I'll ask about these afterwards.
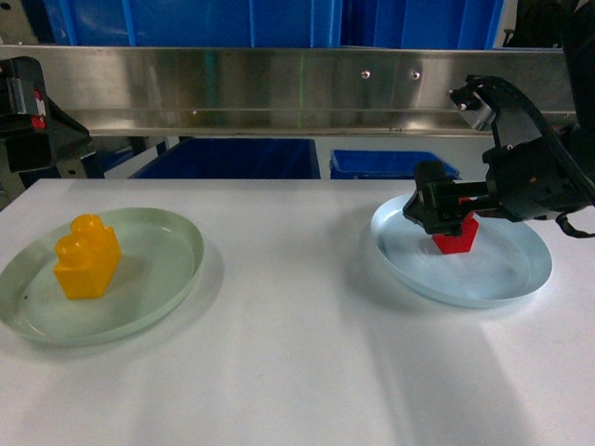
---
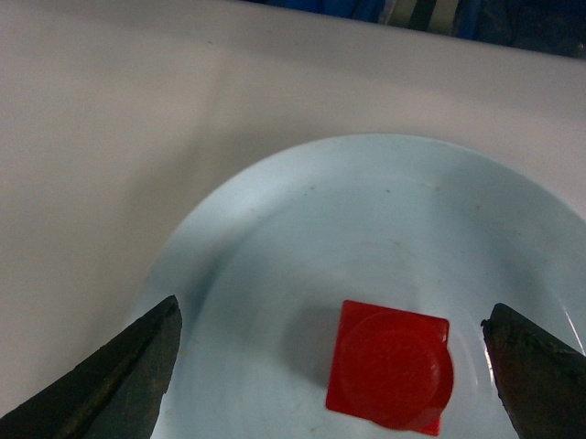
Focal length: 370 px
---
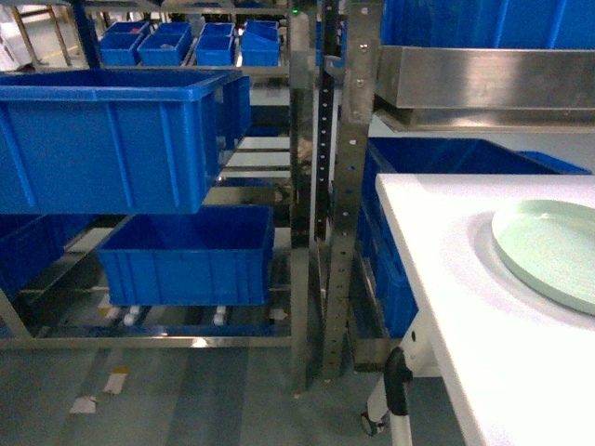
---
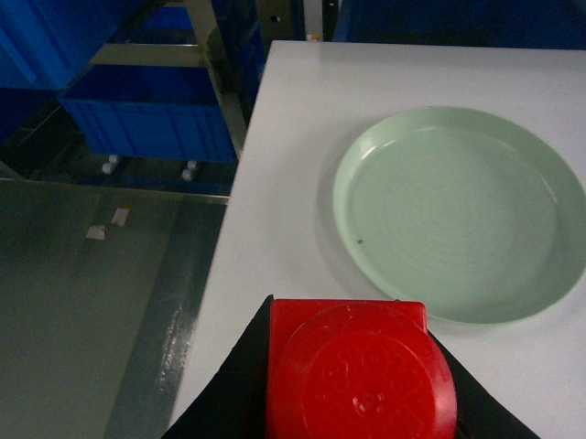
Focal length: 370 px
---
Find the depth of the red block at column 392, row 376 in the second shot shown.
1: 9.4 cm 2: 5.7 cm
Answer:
1
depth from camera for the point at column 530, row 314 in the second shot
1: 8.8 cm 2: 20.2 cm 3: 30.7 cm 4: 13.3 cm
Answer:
4
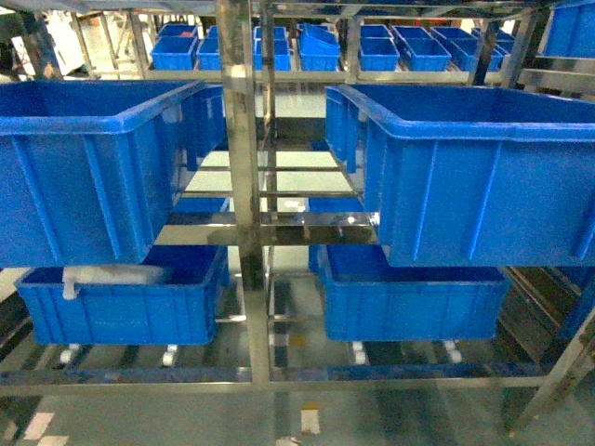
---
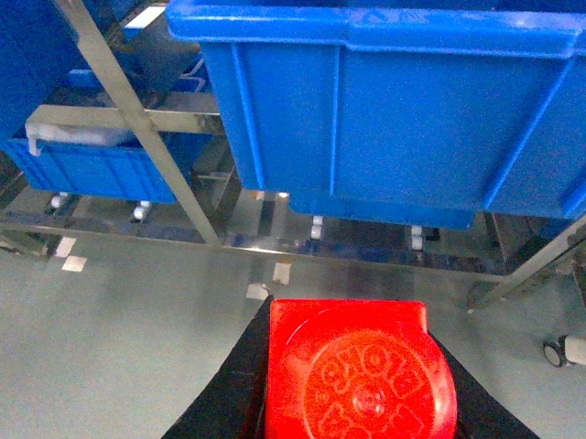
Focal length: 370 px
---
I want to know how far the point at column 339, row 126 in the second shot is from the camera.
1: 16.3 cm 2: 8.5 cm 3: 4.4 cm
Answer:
1
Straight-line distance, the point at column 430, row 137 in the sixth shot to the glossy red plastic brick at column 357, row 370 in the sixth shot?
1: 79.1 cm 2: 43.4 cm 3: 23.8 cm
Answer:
3
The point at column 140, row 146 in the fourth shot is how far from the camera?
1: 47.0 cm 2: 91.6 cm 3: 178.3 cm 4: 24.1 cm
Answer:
2
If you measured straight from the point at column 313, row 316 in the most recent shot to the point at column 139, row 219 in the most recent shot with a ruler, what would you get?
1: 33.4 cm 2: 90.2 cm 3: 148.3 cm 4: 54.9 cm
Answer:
2
